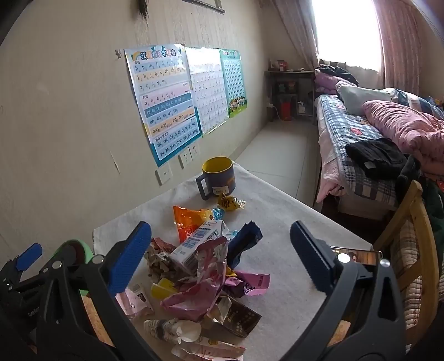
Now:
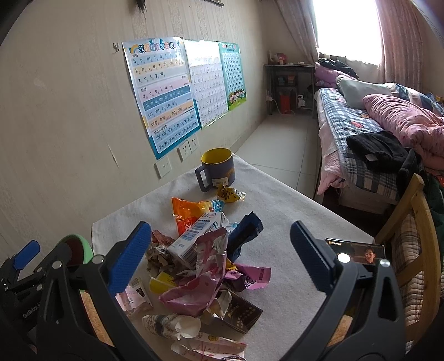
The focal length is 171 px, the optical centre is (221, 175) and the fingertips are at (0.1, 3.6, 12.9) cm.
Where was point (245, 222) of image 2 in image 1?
[245, 230]
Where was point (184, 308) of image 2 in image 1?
[185, 313]
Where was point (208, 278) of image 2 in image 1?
[208, 284]
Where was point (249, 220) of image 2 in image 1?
[249, 229]
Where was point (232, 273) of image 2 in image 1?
[232, 280]
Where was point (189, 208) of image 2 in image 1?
[190, 216]
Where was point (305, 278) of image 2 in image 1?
[303, 285]
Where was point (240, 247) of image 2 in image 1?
[239, 254]
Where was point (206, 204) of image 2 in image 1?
[207, 212]
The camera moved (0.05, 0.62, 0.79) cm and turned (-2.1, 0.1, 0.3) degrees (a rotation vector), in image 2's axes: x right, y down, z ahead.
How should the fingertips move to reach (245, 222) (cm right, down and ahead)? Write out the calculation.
In image 1: (245, 230)
Lens distortion: small
With the camera's turn undone = (245, 230) rotated by (2.1, -0.1, -0.3) degrees = (245, 223)
Parallax in y = 223 − 222 = 1 px, too small to triangulate
Depth ≈ 25.0 cm
Right of the camera ≈ 3.7 cm
Down from the camera ≈ 7.2 cm
From the fingertips = (right, down, depth) − fingertips = (3.7, 7.2, 25.0) − (0.1, 3.6, 12.9) = (3.6, 3.6, 12.1) cm
Between the fingers? no
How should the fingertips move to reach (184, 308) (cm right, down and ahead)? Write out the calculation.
In image 1: (185, 313)
Lens distortion: too large to triangulate
Depth ≈ 17.0 cm
Right of the camera ≈ -4.8 cm
Down from the camera ≈ 17.5 cm
From the fingertips = (right, down, depth) − fingertips = (-4.8, 17.5, 17.0) − (0.1, 3.6, 12.9) = (-4.9, 13.9, 4.1) cm
Between the fingers? no
